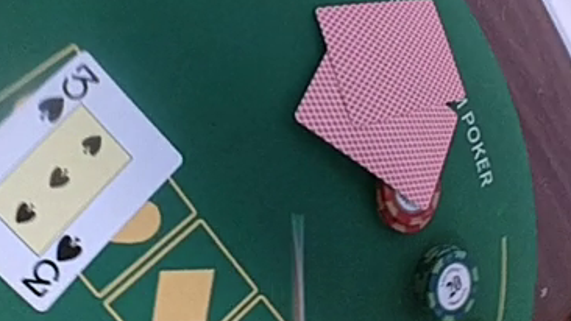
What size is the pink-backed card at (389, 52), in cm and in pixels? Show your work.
Real span ~ 6.3 cm
Edges: (376, 3), (407, 114)
Span in the image = sqrt((407 - 376)**2 + (114 - 3)**2) = 115 px
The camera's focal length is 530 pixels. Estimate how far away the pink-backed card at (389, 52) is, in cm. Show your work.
Distance = focal length * real span / span in the image = 530 * 6.3 / 115 = 29.0 cm
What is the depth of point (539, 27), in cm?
36.6
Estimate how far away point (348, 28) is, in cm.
26.6
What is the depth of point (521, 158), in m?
0.34
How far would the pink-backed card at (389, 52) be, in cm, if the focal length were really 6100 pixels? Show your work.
Distance = focal length * real span / span in the image = 6100 * 6.3 / 115 = 334.2 cm
